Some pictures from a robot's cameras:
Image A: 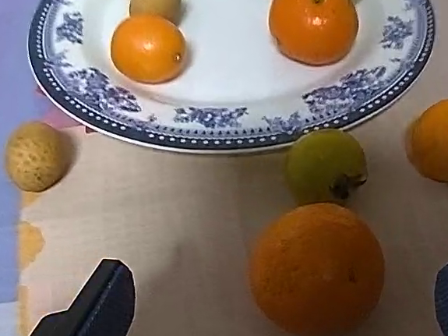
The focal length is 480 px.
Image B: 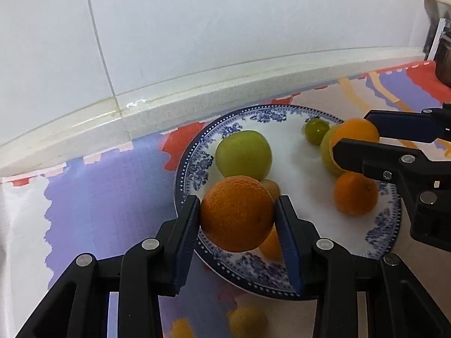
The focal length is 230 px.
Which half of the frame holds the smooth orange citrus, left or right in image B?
right
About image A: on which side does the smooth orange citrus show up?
right
